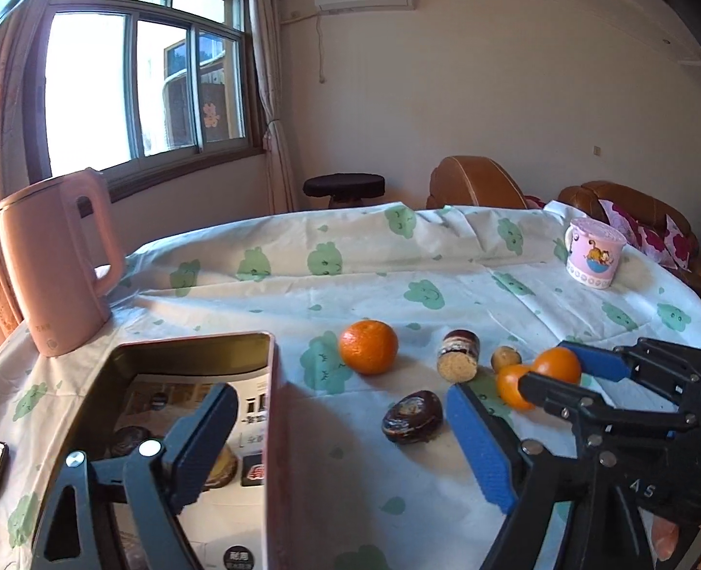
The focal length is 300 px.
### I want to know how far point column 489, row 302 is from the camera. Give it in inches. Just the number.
12.1

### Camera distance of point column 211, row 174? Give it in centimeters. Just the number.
154.3

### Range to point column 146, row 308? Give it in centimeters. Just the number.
31.2

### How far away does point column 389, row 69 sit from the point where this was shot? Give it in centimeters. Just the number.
192.3

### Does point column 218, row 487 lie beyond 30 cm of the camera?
No.

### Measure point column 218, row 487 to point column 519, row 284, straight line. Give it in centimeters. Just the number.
38.4

